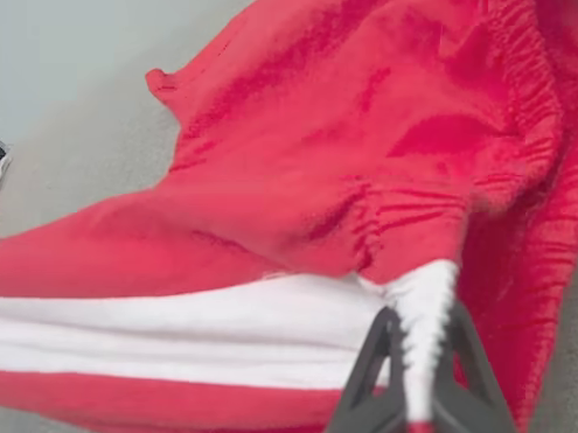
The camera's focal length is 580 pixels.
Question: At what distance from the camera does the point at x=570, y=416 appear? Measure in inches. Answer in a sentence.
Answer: Seen from the camera, the point at x=570, y=416 lies at a depth of 5.1 inches.

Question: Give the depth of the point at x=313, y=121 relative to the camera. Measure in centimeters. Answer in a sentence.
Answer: The point at x=313, y=121 has a depth from the camera of 25.8 centimeters.

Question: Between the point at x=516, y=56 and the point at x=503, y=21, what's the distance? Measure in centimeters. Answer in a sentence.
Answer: The actual distance between the point at x=516, y=56 and the point at x=503, y=21 is close to 1.2 centimeters.

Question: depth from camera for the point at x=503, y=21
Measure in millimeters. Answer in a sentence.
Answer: The range from the camera to the point at x=503, y=21 is 182 millimeters.

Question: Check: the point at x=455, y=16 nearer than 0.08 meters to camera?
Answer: no

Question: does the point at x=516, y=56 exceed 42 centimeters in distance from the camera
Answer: no

